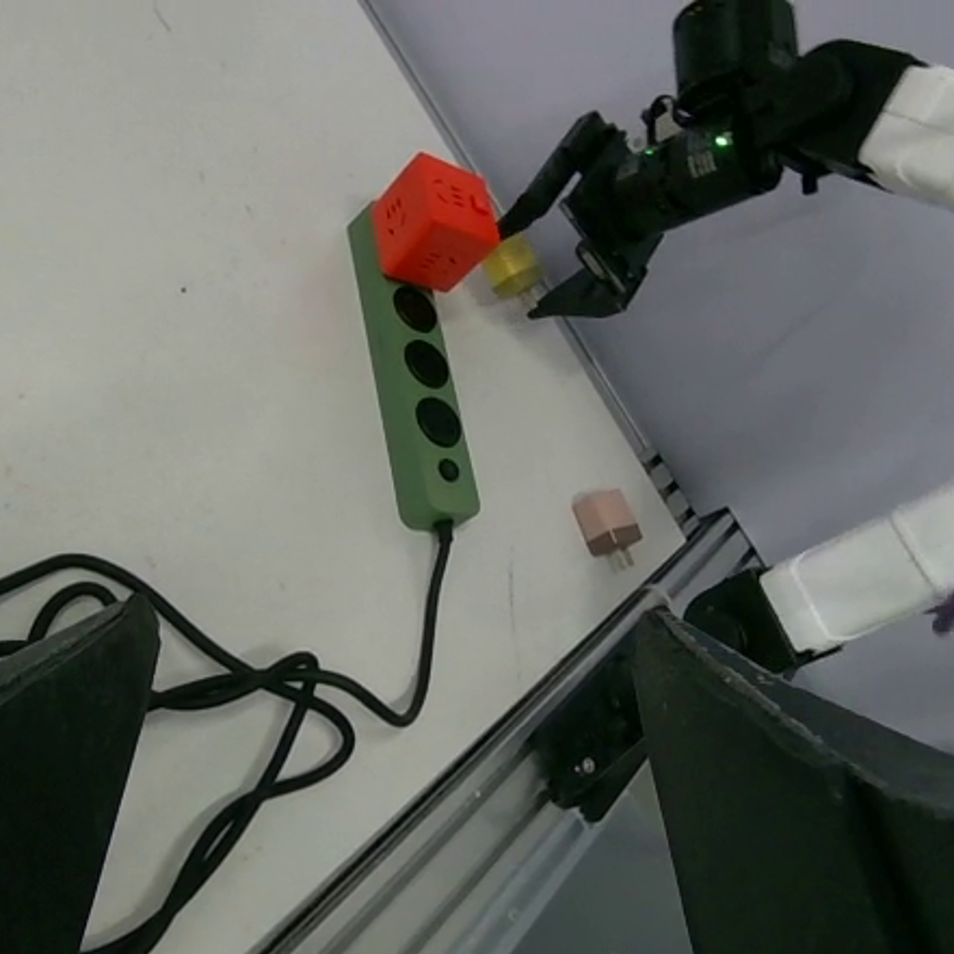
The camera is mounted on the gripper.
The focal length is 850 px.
Q1. To move the pink plug at pixel (606, 522) onto the spot of the strip by the shortest path, which way does it go in the image, right or left?
1) left 2) right
A1. 1

Q2. Tap the pink plug at pixel (606, 522) on its side farthest from the strip. Does it scoot right or left as the camera sees it?
1) left 2) right
A2. 1

